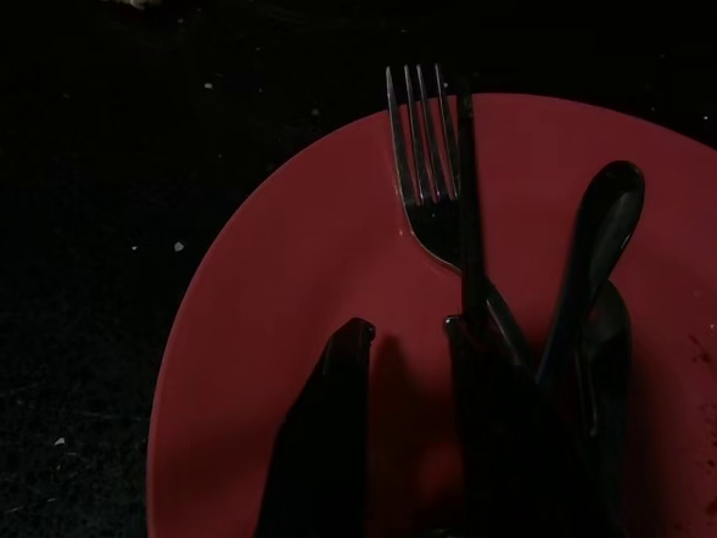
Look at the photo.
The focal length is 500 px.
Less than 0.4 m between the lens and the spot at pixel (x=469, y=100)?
Yes.
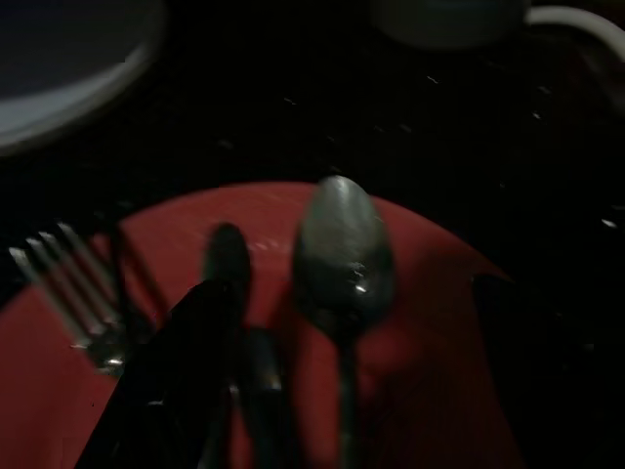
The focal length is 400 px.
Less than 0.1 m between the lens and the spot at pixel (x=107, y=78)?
No.
